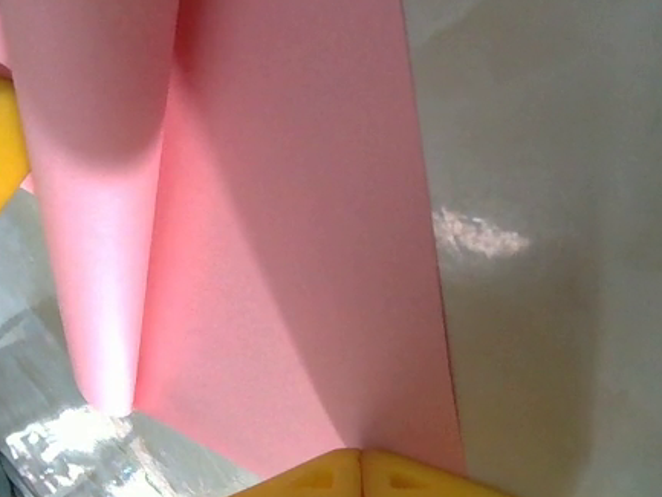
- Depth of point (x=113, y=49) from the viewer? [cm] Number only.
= 7.0
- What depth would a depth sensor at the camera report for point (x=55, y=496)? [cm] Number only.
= 30.3
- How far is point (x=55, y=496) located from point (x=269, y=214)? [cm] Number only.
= 28.5
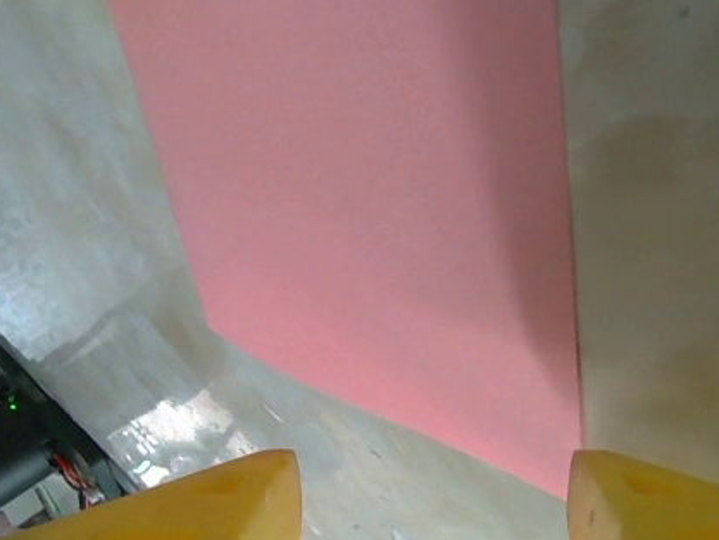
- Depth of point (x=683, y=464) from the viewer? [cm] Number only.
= 8.3
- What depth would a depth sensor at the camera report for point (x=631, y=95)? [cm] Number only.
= 6.3
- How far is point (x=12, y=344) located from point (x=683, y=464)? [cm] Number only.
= 49.5
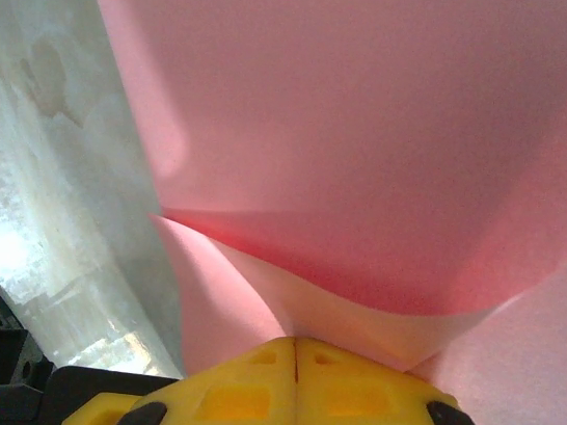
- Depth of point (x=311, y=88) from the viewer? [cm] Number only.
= 6.4
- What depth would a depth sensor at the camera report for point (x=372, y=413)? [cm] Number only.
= 6.9
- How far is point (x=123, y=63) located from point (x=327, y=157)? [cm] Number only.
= 6.5
